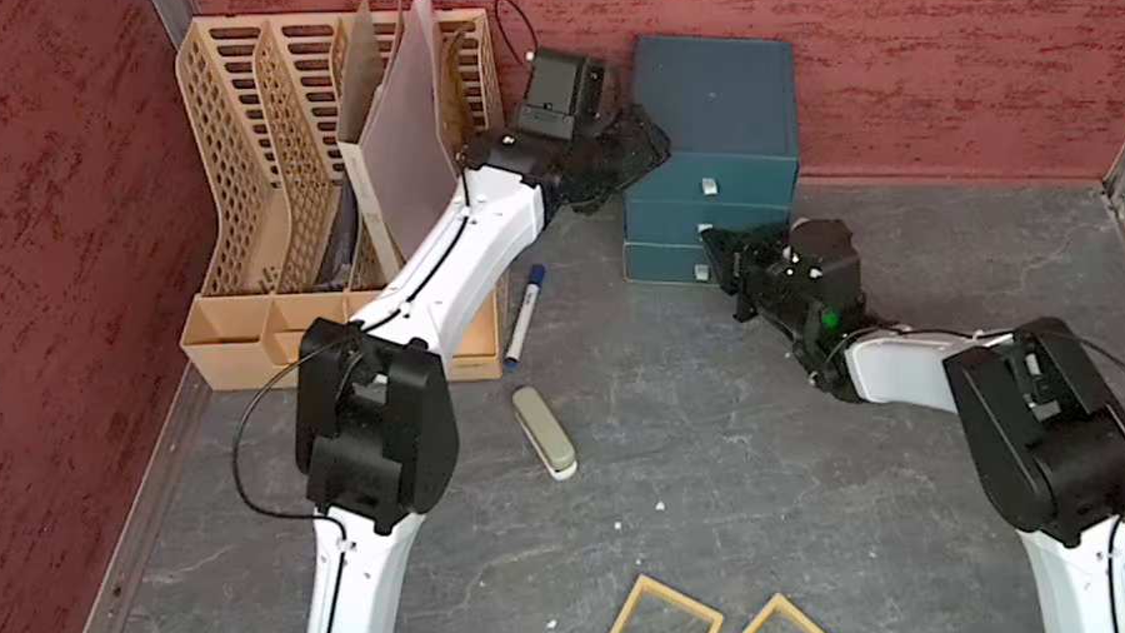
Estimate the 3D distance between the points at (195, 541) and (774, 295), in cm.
63.6
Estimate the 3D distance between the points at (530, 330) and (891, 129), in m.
0.549
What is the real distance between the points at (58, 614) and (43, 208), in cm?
38.8
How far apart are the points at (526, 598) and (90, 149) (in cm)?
62.3
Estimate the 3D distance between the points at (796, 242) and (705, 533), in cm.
31.6
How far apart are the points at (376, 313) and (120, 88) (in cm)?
56.6
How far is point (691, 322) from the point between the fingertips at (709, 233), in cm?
12.1
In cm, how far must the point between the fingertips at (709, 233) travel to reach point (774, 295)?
14.5
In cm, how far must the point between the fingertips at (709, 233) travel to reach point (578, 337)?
20.0
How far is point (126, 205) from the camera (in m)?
0.973
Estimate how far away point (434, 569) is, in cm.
89.9
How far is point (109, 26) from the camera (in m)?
0.947
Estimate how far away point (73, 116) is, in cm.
88.2
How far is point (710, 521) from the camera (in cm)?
93.2
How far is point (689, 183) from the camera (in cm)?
97.6
